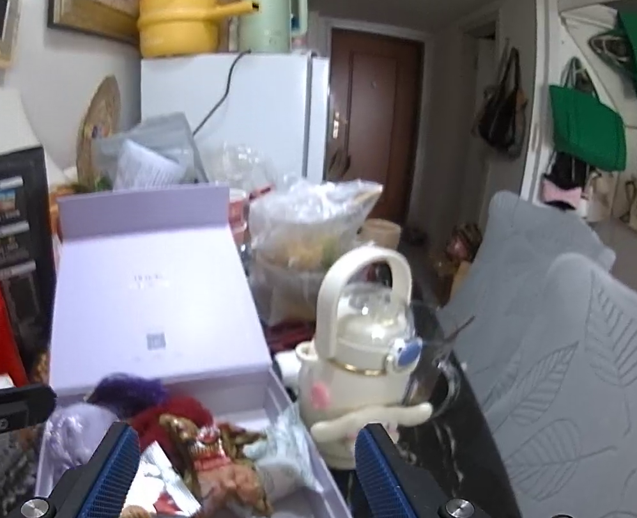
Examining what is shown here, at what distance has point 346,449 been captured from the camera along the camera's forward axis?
0.956 feet

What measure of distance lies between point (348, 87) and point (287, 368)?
3706 mm

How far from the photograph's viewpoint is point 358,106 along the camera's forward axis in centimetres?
369.7

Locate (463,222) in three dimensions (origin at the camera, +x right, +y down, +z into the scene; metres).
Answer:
(1.085, -0.298, 2.801)

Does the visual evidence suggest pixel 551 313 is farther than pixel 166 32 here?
No

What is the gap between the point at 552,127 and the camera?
5.176ft

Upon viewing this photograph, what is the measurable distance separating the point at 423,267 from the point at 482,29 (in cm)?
191.9

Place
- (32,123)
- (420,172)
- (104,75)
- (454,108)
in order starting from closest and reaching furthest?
(32,123) < (104,75) < (454,108) < (420,172)

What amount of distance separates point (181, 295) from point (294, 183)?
0.223 m

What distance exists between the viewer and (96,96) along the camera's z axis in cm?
55.9

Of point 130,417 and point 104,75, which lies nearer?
point 130,417

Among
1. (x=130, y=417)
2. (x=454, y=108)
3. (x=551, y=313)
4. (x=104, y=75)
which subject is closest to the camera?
(x=130, y=417)

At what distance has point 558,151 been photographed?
1599 millimetres

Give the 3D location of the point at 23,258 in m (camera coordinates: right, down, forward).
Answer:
(-0.332, -0.013, 0.358)

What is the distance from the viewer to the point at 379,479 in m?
0.093

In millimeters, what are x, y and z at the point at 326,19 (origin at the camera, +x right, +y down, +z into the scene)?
(183, -2314, 3303)

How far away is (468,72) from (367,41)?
1.162 m

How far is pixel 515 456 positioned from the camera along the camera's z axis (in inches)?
16.08

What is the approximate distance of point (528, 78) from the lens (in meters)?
1.707

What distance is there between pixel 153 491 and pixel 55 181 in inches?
21.52

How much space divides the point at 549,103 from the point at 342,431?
1.910 metres

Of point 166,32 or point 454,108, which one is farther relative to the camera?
point 454,108

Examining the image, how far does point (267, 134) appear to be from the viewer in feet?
3.307
